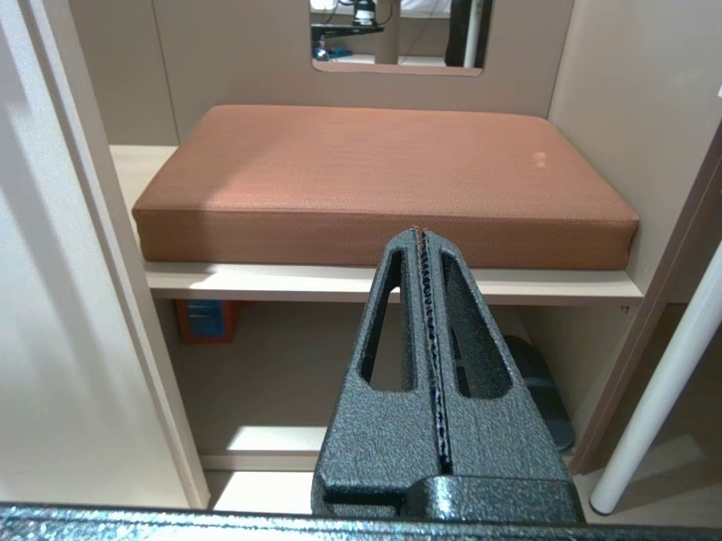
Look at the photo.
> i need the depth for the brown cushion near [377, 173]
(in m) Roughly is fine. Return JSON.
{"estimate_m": 0.72}
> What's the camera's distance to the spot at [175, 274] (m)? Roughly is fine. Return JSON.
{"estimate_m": 0.67}
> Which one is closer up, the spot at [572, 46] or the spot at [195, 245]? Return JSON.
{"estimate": "spot at [195, 245]"}
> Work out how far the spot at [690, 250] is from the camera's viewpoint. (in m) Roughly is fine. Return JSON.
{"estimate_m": 0.60}
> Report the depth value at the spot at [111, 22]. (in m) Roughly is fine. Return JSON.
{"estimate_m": 0.91}
